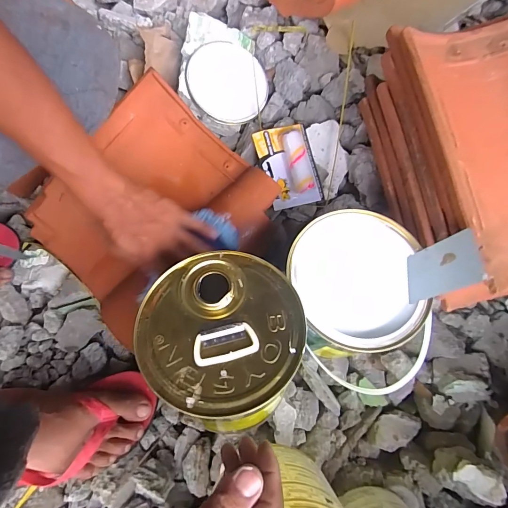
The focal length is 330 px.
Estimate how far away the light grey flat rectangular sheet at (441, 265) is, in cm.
35.1
